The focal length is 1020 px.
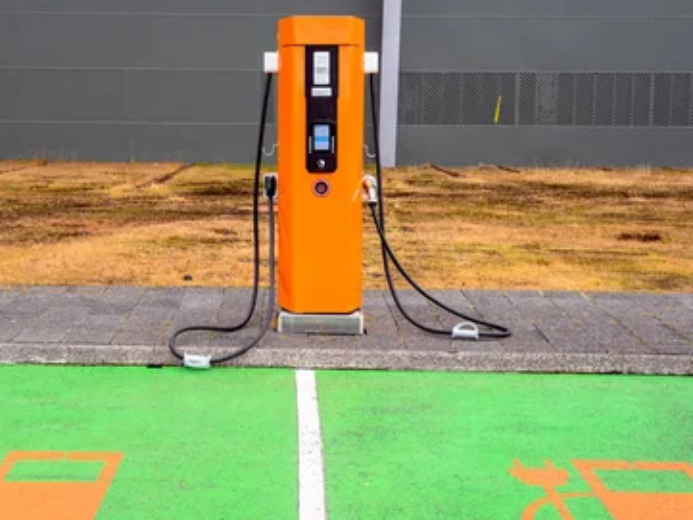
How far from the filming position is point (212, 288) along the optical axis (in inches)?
338

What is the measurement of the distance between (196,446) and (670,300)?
15.7 feet

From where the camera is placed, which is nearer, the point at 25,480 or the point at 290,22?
the point at 25,480

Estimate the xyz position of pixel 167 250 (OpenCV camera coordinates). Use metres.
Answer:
(-1.98, -0.11, 11.28)

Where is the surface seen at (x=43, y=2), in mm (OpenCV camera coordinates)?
(-6916, -5873, 22851)

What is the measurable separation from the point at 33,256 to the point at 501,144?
15106mm

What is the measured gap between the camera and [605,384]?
21.1 ft

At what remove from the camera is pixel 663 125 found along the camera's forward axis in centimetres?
2386

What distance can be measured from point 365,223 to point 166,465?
368 inches

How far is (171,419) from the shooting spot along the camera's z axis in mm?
5511

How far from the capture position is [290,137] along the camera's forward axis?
22.4 feet

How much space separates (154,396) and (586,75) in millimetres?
19467

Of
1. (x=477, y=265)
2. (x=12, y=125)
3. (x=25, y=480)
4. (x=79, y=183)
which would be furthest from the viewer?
(x=12, y=125)

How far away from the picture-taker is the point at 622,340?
23.2ft

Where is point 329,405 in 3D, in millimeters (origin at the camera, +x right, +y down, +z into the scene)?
(-100, 826, 5834)

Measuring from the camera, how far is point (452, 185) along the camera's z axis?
64.8ft

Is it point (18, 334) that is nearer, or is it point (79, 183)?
point (18, 334)

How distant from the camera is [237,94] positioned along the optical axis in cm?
2356

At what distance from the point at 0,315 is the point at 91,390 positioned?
1743 millimetres

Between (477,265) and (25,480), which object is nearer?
(25,480)

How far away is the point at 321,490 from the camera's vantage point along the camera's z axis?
460 cm

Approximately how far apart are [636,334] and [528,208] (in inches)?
357

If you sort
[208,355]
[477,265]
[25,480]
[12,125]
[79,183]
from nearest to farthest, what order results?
1. [25,480]
2. [208,355]
3. [477,265]
4. [79,183]
5. [12,125]
